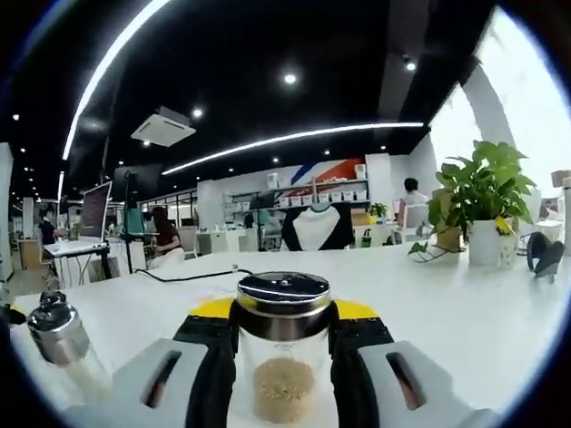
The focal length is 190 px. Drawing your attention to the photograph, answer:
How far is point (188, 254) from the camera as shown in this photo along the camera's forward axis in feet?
7.501

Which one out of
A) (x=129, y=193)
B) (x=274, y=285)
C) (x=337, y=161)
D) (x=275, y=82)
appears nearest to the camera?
(x=274, y=285)

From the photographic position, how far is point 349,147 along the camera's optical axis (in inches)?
192.11

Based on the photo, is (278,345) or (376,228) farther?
(376,228)

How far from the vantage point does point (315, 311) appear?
8.5 cm

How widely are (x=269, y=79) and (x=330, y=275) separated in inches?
112.28

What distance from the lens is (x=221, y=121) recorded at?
3349 mm

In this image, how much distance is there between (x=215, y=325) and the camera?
0.236 feet

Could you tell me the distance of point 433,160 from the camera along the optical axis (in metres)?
2.970

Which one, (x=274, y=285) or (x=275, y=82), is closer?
(x=274, y=285)

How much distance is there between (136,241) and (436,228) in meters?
2.443

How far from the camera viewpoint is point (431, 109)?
2.396 meters

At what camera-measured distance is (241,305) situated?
92mm

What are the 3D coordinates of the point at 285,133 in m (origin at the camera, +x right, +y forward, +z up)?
(0.002, 4.115, 1.836)

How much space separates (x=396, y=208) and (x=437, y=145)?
1747 mm

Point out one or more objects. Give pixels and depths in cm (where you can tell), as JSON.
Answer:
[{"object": "white table", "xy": [467, 315]}, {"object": "seasoning bottle", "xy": [283, 346], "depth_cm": 8.0}]

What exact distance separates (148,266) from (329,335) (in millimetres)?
2422

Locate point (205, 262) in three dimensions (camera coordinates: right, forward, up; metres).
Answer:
(-0.365, 0.804, -0.222)
